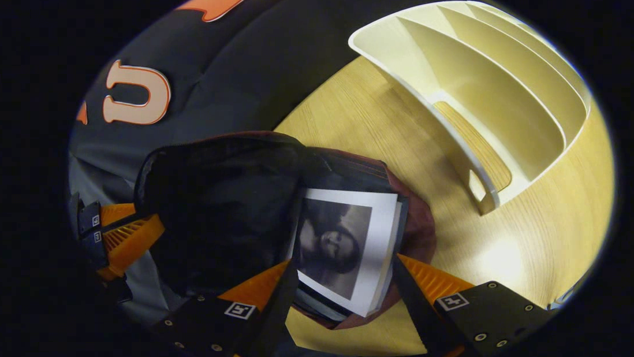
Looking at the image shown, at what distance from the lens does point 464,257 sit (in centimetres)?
16.1

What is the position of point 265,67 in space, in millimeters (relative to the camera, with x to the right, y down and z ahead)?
(-132, -301, 358)

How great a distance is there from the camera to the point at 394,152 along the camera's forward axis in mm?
273

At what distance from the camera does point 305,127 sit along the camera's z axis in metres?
0.462

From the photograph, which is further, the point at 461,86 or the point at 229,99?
the point at 229,99

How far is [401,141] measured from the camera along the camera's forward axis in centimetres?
27.0

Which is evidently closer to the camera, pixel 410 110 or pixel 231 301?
pixel 231 301

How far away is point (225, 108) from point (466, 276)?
0.642m

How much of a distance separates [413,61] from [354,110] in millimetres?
191

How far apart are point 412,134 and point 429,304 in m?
0.268

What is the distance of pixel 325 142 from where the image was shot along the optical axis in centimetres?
39.0

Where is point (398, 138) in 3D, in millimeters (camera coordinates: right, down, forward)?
(131, -76, 274)

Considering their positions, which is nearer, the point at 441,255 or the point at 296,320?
the point at 441,255

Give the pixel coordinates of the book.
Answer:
(340,244)

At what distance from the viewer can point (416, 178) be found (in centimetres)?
23.9

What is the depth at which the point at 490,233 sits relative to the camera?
0.145 meters

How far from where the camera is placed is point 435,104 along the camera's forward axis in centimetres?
22.8

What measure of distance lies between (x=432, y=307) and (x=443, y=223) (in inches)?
7.11
